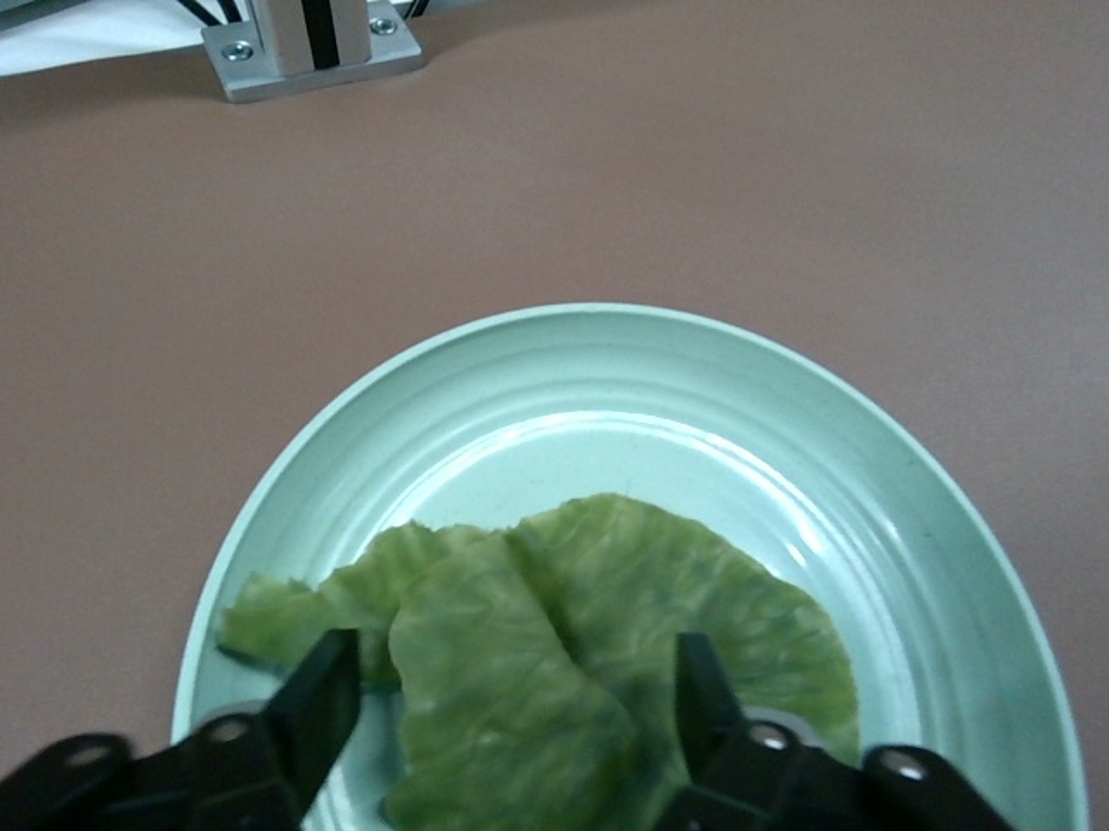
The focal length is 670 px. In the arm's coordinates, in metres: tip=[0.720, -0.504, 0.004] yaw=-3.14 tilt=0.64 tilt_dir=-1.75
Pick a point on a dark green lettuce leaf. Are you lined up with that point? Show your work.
Dark green lettuce leaf: pixel (572, 650)
Going straight down, the gripper lands at: (517, 676)
Offset right in the picture ≈ 0.013 m
Offset up in the picture ≈ 0.004 m
Picture right, in the arm's axes = (cos(yaw), sin(yaw)) = (cos(-3.14), sin(-3.14)) = (-1.000, -0.002)
Picture up, in the arm's axes = (-sin(yaw), cos(yaw)) = (0.002, -1.000)
Move = offset right · picture right + offset up · picture up = 0.013 · (-1.000, -0.002) + 0.004 · (0.002, -1.000) = (-0.013, -0.004) m
New position = tip + move = (0.720, -0.504) + (-0.013, -0.004) = (0.707, -0.508) m
Distance to move = √((-0.013)² + (-0.004)²) = 0.014 m
Lined up (within 0.02 m)? 0.014 < 0.02, so yes
